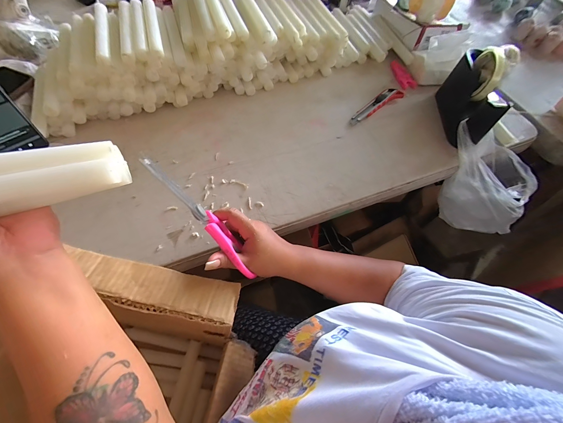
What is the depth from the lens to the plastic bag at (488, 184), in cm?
52.2
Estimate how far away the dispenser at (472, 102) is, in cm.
48.6
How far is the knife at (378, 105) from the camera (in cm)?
56.0
